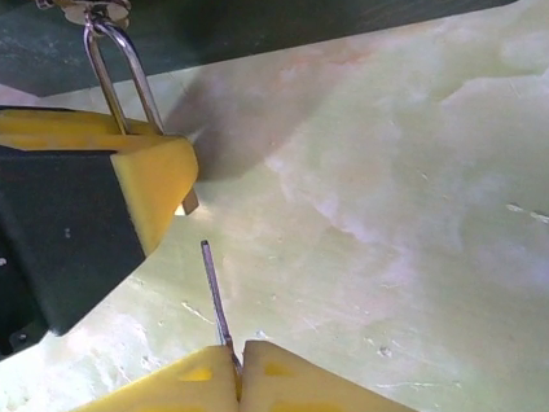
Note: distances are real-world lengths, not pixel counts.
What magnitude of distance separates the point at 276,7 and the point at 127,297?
5.07 inches

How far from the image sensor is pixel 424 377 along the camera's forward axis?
0.15 metres

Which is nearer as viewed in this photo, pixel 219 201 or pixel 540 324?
pixel 540 324

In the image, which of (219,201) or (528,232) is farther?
(219,201)

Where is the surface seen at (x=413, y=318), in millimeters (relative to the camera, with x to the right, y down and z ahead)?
(39, 32, 150)

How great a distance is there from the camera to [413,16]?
0.506 ft

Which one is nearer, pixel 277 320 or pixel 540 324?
pixel 540 324

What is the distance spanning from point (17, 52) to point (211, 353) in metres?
0.16

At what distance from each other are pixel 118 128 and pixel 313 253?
84mm

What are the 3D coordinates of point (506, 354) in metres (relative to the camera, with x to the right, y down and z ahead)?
(0.059, 0.038, 0.137)

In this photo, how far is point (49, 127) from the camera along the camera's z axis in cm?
16.9

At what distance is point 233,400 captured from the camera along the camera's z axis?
7.2 cm

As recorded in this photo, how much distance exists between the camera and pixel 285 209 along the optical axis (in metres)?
0.17

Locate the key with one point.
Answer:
[215,294]

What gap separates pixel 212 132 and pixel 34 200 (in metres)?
0.08

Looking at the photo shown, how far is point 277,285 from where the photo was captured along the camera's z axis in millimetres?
172

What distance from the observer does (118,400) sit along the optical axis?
2.82 inches

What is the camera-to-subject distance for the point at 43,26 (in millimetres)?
165
